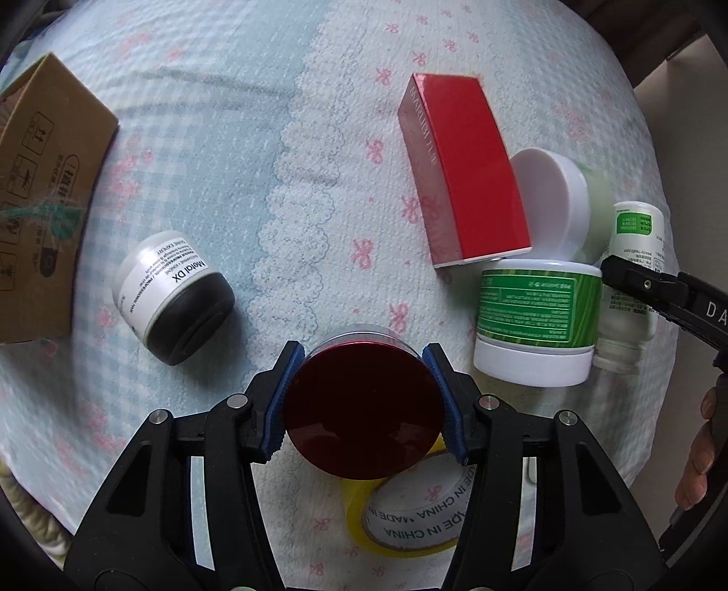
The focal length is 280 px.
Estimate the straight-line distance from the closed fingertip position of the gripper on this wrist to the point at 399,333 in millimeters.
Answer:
26

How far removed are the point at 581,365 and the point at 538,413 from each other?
80 mm

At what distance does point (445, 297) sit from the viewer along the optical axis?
15.2 centimetres

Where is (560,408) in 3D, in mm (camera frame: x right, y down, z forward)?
(144, 94, 152)

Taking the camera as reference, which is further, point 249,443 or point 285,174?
point 285,174

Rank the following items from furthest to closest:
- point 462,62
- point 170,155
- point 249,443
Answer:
point 462,62, point 170,155, point 249,443

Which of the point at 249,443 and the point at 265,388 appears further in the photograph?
the point at 265,388

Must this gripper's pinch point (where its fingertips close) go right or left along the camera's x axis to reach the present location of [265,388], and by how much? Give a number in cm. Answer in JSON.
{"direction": "left", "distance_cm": 3.3}

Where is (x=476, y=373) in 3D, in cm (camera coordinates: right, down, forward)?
(6.6, 5.5, 14.9)

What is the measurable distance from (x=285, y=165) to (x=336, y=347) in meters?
0.115

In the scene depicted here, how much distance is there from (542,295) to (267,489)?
7.28 inches

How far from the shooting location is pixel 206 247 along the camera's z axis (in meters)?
0.142

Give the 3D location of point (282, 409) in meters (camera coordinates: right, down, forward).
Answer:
(-0.028, 0.044, 0.085)

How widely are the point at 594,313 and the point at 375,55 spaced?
219 mm

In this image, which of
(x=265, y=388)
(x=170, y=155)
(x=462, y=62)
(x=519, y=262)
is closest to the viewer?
(x=265, y=388)

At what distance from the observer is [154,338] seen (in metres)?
0.090

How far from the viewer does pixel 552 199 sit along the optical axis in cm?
11.1

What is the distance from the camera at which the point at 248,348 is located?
5.48 inches

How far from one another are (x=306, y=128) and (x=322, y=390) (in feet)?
0.481

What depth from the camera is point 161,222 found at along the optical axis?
139mm

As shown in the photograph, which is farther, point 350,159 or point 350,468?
point 350,159

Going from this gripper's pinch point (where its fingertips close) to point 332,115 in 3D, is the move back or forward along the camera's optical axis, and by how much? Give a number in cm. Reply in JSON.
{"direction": "forward", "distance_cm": 2.3}

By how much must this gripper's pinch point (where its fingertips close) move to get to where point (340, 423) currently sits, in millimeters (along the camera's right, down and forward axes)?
(-8, 13, -46)

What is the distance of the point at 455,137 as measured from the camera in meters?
0.114

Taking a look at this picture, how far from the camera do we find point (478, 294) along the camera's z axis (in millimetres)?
154

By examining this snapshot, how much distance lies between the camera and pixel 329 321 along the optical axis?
0.476 ft

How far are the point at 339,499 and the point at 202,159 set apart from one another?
0.232 m
